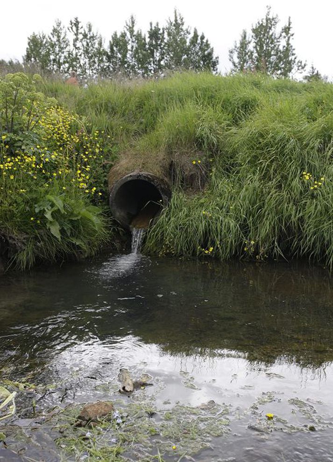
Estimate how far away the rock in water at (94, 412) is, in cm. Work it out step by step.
Edges: (76, 418), (114, 408)
True size ≈ 22.8 cm
Size in pixels = √((114 − 76)² + (418 − 408)²) = 39 px
Focal length ≈ 470 px
Depth = focal length × true size ÷ size in pixels = 470 × 22.8 ÷ 39 = 274.8 cm
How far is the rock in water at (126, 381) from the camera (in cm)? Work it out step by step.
Edges: (123, 368), (128, 394)
True size ≈ 18.3 cm
Size in pixels = √((128 − 123)² + (394 − 368)²) = 26 px
Depth = focal length × true size ÷ size in pixels = 470 × 18.3 ÷ 26 = 330.8 cm
